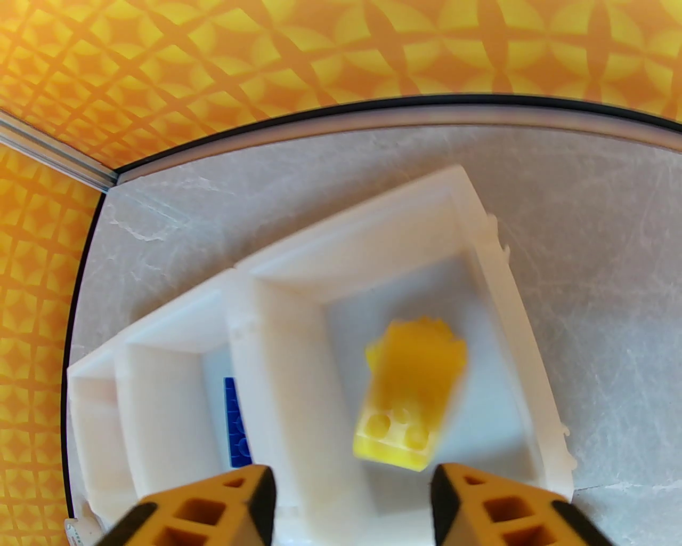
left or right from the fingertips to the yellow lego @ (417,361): Right
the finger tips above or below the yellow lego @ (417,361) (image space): Below
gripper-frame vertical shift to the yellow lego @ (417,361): 26 millimeters down
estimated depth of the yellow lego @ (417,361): 174 millimeters
